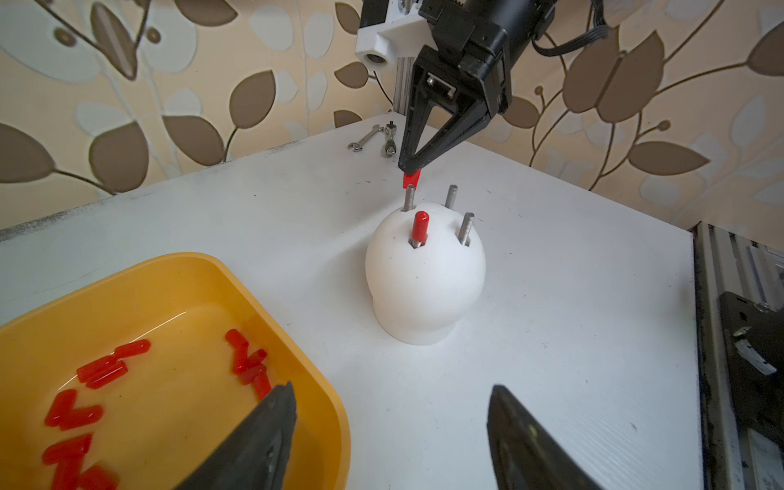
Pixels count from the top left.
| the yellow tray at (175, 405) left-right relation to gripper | Left |
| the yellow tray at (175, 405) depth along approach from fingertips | 79 millimeters |
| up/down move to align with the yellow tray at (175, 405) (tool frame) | 121 millimeters down |
